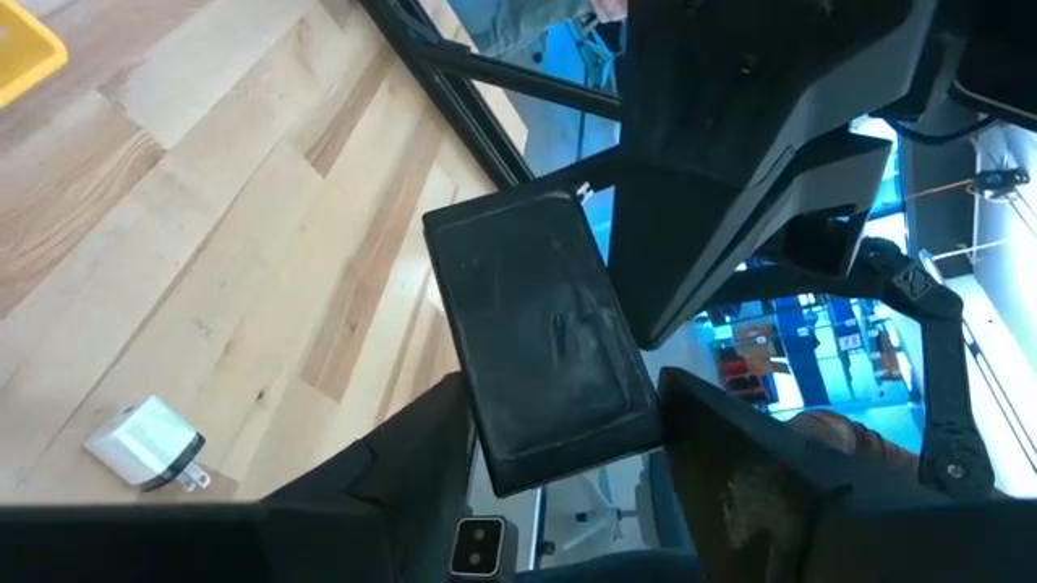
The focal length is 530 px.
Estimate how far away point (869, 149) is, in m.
0.126
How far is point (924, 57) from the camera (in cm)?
12.3
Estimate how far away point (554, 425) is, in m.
0.099
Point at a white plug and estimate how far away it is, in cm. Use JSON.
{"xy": [146, 444], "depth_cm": 23.3}
